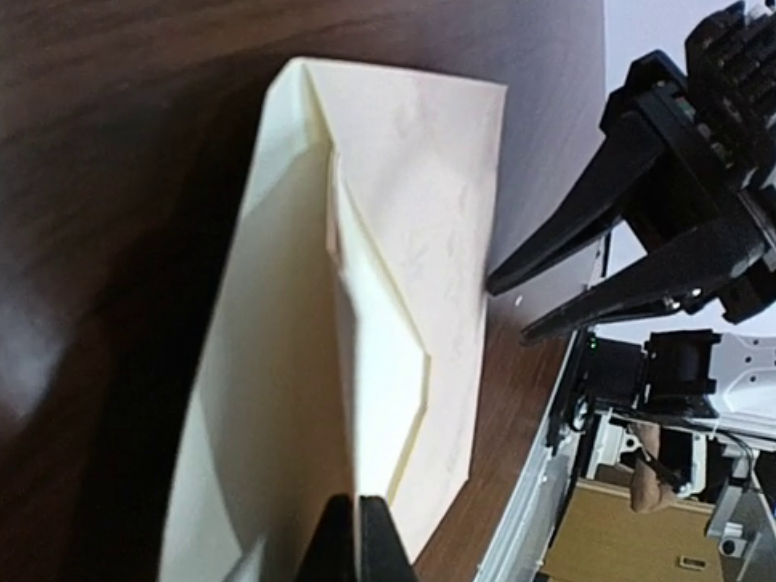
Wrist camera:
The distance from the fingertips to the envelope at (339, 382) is 1.1 in.
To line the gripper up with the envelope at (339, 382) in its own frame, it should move 0.1 in left and 0.9 in up.
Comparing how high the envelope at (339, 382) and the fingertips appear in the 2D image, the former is higher.
